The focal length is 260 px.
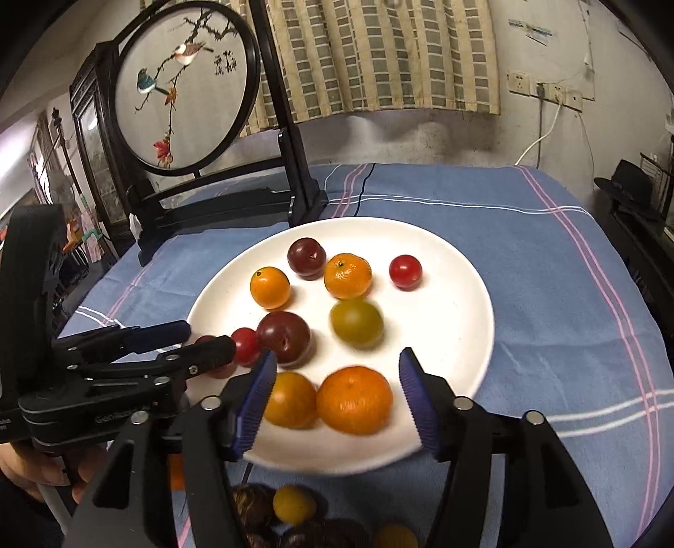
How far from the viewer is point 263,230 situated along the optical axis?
1.250 feet

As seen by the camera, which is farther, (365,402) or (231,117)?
(231,117)

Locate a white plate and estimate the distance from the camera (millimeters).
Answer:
[471, 329], 170 millimeters

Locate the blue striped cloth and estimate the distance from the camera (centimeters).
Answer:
(547, 274), 21.1 centimeters

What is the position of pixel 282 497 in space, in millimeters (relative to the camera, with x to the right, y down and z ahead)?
(-32, 120, 109)

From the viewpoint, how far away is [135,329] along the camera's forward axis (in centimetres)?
14.7

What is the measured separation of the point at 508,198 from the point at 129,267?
70.6 centimetres

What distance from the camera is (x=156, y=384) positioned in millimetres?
82

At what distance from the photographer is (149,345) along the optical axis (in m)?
0.155

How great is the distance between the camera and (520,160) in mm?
703

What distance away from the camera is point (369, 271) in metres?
0.224

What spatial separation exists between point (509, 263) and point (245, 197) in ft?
1.188

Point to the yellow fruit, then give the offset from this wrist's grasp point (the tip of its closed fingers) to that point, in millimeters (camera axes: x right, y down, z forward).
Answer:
(356, 322), offset (11, -12, 49)

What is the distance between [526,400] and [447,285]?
12.0 centimetres

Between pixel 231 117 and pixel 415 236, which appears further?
pixel 231 117

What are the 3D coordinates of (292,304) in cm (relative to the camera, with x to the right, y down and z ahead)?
(-4.4, 1.7, 24.4)

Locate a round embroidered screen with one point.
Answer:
(185,84)

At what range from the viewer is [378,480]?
0.408ft

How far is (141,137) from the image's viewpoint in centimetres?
28.5

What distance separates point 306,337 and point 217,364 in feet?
0.213

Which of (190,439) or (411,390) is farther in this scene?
(411,390)
